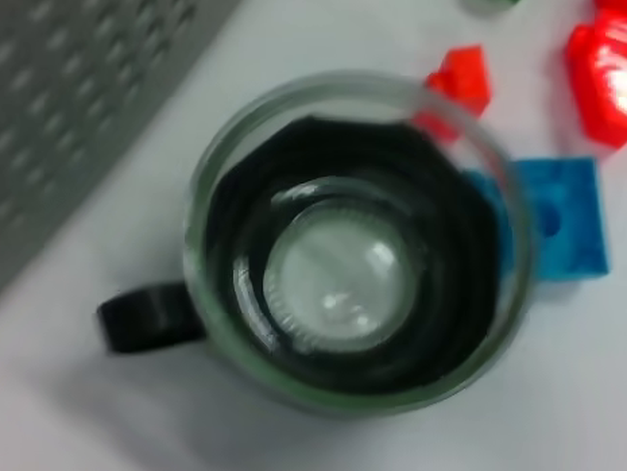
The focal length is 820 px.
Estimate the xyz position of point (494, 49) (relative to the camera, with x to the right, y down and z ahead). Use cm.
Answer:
(5.2, -5.3, 24.0)

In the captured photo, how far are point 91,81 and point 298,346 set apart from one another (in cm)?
8.2

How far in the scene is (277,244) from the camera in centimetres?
21.0

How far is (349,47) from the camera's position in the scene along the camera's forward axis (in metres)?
0.238

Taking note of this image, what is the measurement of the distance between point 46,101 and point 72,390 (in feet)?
0.271

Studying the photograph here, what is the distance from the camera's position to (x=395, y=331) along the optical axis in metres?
0.210

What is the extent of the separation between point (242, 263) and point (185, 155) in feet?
0.143

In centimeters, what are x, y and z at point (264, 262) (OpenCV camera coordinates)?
(-1.2, 0.7, 20.7)

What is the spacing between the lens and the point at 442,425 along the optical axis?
8.35 inches

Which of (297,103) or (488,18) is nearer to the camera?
(297,103)

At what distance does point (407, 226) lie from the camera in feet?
0.696

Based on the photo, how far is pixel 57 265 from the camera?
21.7 centimetres

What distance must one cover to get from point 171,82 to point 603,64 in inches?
4.54

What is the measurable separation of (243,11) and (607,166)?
111mm

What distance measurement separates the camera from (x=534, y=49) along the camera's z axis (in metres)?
0.241

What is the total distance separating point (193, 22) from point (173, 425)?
3.97 inches

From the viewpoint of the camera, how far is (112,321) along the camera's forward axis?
0.178 m

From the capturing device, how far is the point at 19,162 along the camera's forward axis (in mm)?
165

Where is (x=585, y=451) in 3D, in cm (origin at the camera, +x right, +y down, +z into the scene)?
(6.9, 5.5, 21.3)

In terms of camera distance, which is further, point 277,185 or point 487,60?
point 487,60

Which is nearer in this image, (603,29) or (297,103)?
(297,103)
